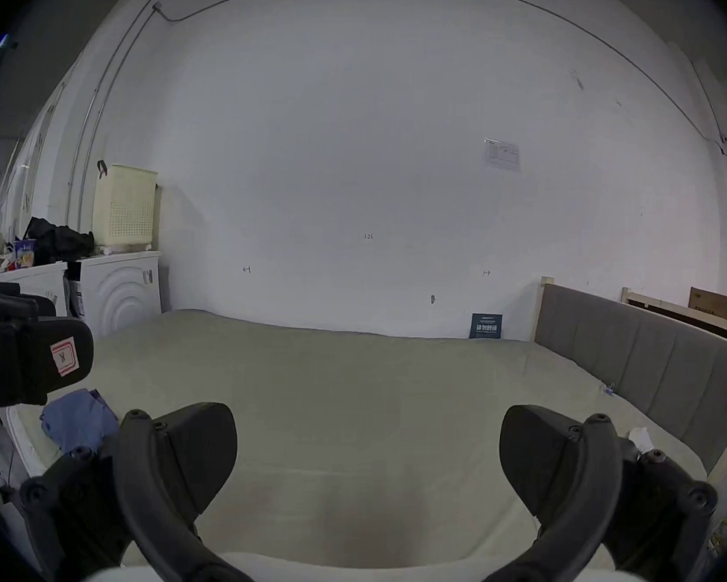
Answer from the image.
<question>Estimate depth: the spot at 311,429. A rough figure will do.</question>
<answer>Close to 50 cm.</answer>
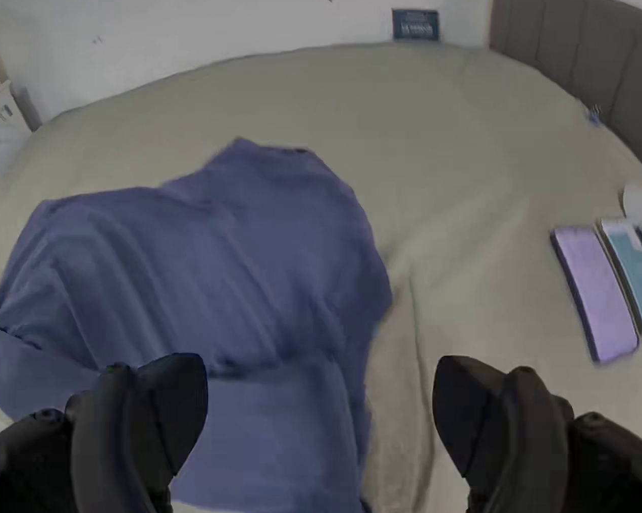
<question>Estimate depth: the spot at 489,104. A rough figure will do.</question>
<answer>Close to 44 cm.</answer>
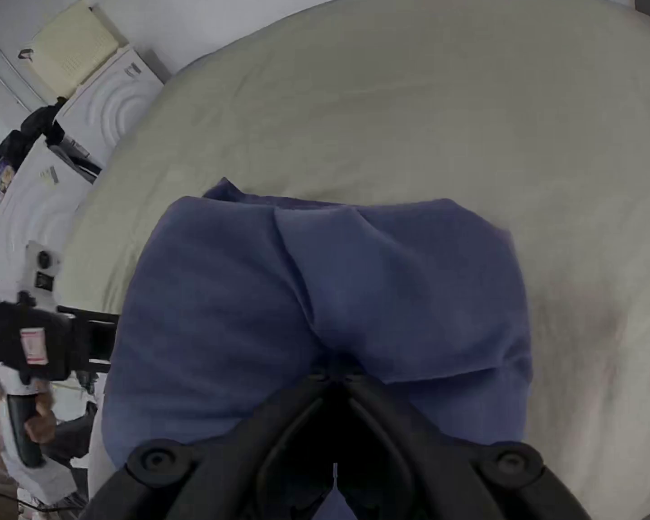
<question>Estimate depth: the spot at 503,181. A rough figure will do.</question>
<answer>Close to 12 cm.</answer>
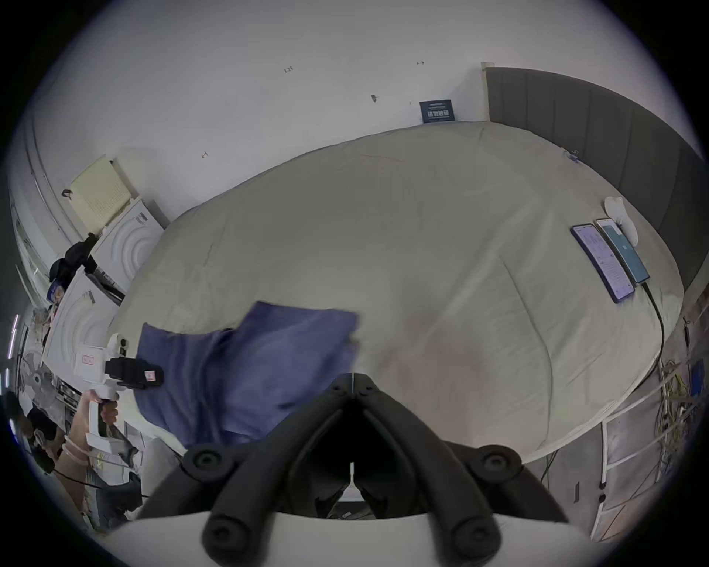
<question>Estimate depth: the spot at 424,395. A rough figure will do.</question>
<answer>Close to 19 cm.</answer>
